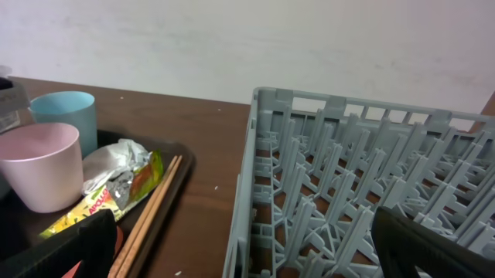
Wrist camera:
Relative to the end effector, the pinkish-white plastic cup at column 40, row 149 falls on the left.
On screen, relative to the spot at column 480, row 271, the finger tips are higher.
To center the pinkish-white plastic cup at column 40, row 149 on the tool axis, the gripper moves 0.233 m to the left and 0.058 m down.
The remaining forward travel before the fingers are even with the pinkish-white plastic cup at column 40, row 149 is 0.177 m.
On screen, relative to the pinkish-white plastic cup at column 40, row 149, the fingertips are lower.
